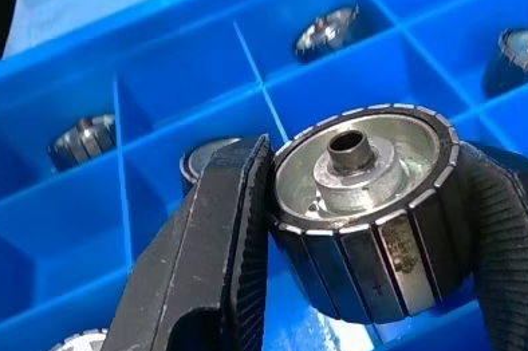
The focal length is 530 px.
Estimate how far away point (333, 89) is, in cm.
18.9
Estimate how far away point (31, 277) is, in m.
0.185
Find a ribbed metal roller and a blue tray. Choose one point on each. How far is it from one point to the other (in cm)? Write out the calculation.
Ribbed metal roller: at (369, 216), depth ≈ 7.6 cm
Blue tray: at (8, 253), depth ≈ 18.1 cm
Gap in the image plane ≈ 11.6 cm
Depth gap = 18.1 - 7.6 = 10.5 cm
Total distance = √(gap in the image plane² + depth gap²) = √(11.6² + 10.5²) = 15.6 cm
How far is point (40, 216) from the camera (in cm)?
18.2
